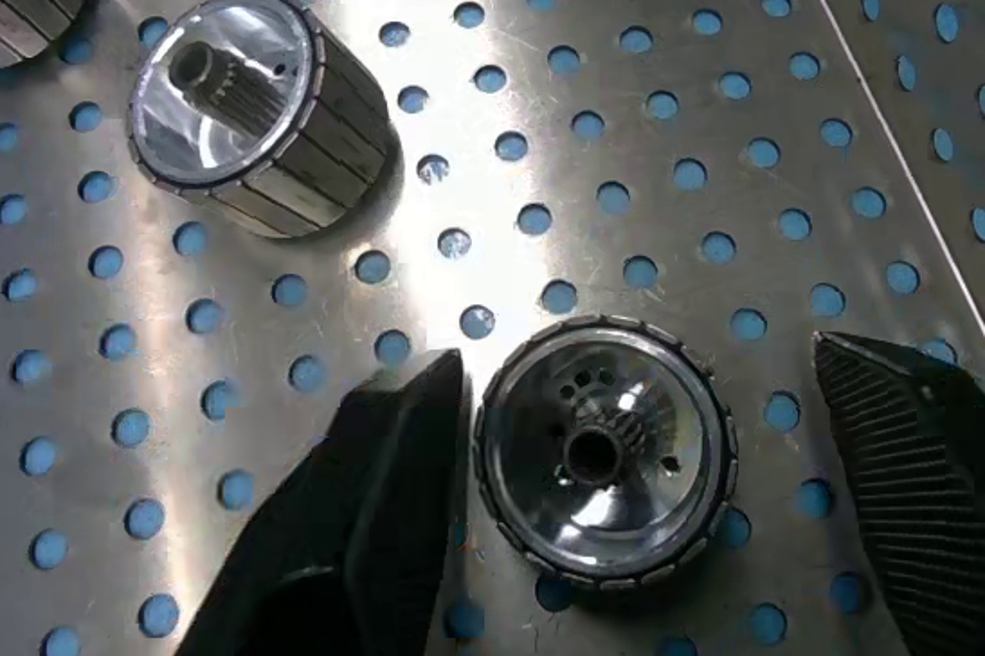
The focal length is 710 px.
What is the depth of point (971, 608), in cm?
6.6
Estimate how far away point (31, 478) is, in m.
0.110
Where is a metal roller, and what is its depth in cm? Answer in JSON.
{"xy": [260, 123], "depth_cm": 10.7}
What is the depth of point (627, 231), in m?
0.119
